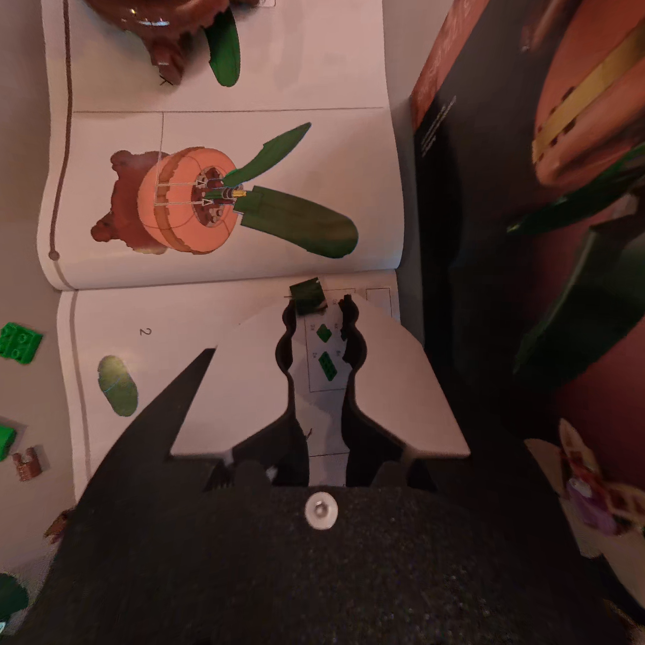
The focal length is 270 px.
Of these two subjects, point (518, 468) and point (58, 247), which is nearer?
point (518, 468)

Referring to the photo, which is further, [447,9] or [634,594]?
[447,9]

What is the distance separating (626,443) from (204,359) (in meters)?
0.106

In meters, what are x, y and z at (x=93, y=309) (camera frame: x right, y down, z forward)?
(-0.117, -0.007, 0.140)

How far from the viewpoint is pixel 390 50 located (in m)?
0.153

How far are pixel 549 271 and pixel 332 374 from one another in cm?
10.2

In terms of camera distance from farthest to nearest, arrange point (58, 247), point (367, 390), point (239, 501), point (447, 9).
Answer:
point (447, 9), point (58, 247), point (367, 390), point (239, 501)

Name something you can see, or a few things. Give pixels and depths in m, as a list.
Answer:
- open instruction booklet [223,84]: 0.147 m
- dark set box [491,278]: 0.094 m

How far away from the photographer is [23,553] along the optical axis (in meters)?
0.140

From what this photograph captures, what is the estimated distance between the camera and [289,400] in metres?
0.075

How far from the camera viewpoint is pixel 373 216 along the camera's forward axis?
133mm

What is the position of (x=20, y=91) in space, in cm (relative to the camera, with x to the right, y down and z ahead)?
(-15.7, -12.0, 14.2)

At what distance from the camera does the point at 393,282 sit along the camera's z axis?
0.482 feet

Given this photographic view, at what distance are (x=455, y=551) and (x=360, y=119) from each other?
17.7 centimetres

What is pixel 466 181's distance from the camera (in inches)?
4.18

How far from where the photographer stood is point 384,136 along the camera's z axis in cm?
14.2

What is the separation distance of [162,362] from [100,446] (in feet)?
0.175

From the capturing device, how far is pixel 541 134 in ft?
0.236
